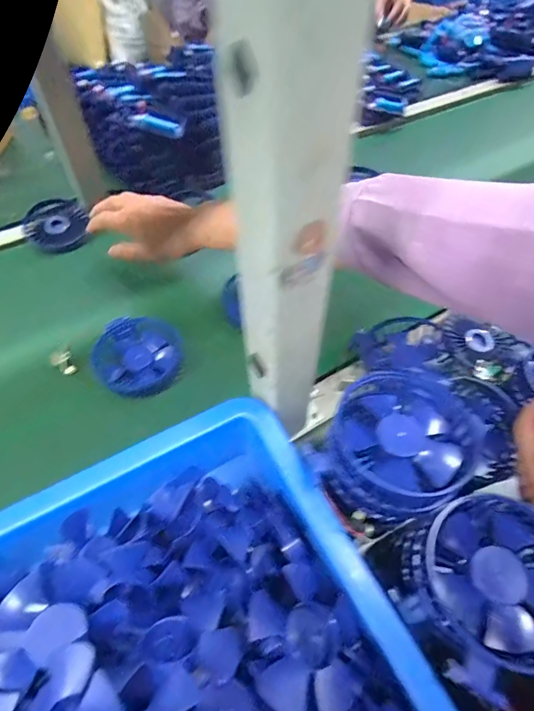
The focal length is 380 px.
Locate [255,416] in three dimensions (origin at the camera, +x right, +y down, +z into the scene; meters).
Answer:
(-0.009, 0.049, 0.303)

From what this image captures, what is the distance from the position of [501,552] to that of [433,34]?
1197 mm

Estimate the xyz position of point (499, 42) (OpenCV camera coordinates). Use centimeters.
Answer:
(55.3, -74.8, 91.3)

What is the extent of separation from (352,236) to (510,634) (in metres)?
0.279

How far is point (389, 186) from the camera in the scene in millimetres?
296

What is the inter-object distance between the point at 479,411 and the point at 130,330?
1.186 ft

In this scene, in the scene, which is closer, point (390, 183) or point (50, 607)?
point (50, 607)

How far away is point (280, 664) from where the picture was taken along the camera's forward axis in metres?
0.218

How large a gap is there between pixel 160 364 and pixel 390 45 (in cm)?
104.7

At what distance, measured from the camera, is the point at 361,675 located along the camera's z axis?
0.221 m

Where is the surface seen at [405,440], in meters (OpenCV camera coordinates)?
(0.091, 0.056, 0.251)

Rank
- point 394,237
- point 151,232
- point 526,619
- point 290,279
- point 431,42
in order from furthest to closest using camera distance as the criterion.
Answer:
point 431,42 > point 151,232 > point 394,237 > point 526,619 > point 290,279

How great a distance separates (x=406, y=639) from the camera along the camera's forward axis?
0.229 meters

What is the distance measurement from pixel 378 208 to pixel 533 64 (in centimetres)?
102.5

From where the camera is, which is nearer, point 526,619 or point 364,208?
point 526,619

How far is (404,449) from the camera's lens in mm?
248

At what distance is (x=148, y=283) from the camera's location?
50.0 centimetres

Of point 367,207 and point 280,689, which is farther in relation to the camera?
point 367,207

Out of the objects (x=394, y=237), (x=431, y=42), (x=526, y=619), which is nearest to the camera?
(x=526, y=619)

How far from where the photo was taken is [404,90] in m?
0.792

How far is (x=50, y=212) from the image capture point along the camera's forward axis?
54.4 cm

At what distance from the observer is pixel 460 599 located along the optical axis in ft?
0.767
